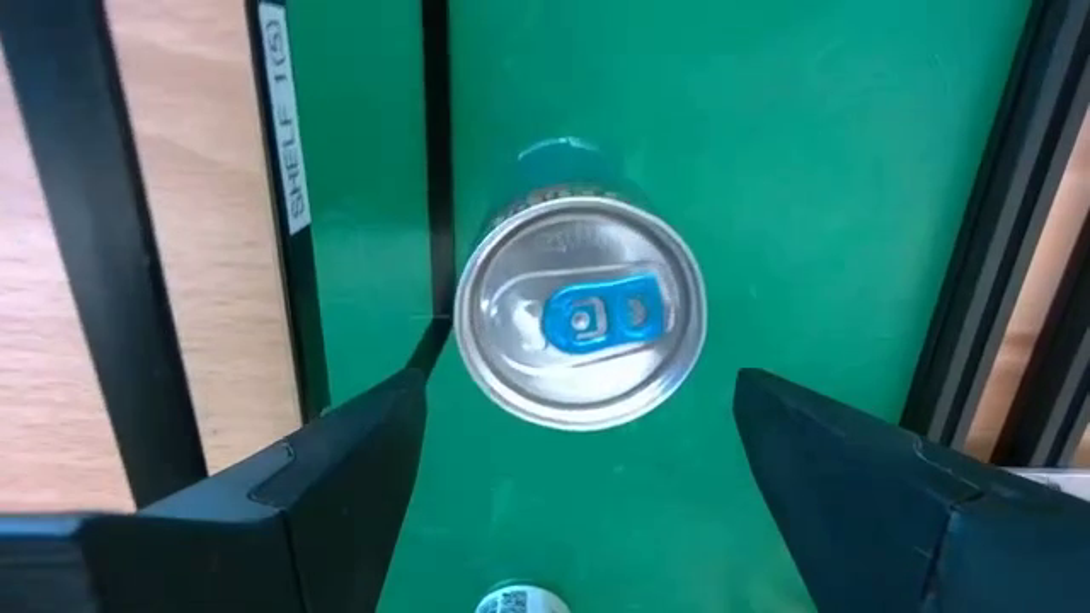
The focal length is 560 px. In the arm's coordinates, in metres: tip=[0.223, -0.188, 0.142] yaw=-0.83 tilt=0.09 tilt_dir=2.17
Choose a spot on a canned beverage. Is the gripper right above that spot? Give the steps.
Canned beverage: pixel (581, 312)
Where the gripper would land: (597, 364)
Offset right in the image ≈ -0.005 m
Offset up in the image ≈ 0.013 m
Image right, in the arm's axes = (cos(yaw), sin(yaw)) = (cos(-0.83), sin(-0.83)) = (0.675, -0.738)
Image up, in the arm's axes = (-sin(yaw), cos(yaw)) = (0.738, 0.675)
Move = offset right × image right + offset up × image up = -0.005 × (0.675, -0.738) + 0.013 × (0.738, 0.675) = (0.006, 0.012) m
New position = tip + move = (0.223, -0.188) + (0.006, 0.012) = (0.229, -0.176) m
Distance to move = √(0.006² + 0.012²) = 0.013 m
Lined up (within 0.02 m)? 0.013 < 0.02, so yes
